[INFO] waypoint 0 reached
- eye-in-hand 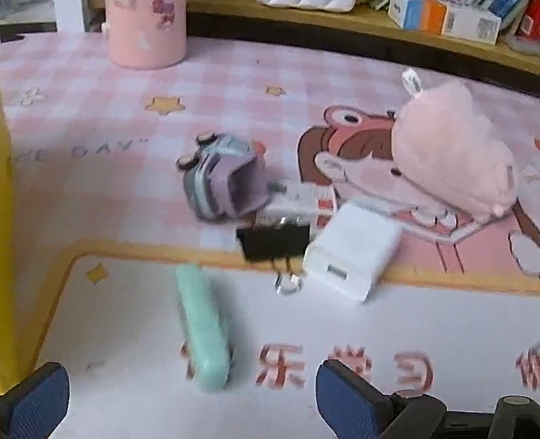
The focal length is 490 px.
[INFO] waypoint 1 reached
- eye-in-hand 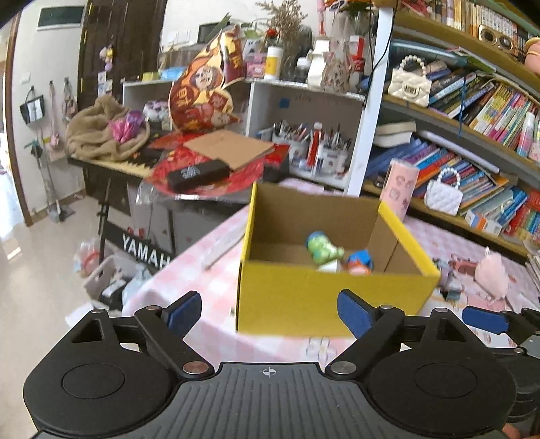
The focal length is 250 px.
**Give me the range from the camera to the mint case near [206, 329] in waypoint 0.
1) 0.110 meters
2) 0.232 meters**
2)

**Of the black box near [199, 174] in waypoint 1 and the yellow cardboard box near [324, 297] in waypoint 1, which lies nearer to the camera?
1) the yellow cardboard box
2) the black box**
1)

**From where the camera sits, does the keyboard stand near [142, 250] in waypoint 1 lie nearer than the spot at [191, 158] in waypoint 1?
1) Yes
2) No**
2)

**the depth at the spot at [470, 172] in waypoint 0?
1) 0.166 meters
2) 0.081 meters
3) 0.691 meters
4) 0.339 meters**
4)

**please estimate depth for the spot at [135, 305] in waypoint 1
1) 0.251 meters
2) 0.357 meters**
2)

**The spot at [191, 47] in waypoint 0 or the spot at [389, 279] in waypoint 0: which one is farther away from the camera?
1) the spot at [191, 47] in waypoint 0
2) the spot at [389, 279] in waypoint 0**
1)

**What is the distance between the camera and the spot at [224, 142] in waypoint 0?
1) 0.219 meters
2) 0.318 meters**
2)

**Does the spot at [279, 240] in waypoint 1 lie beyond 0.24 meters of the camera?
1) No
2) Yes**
2)

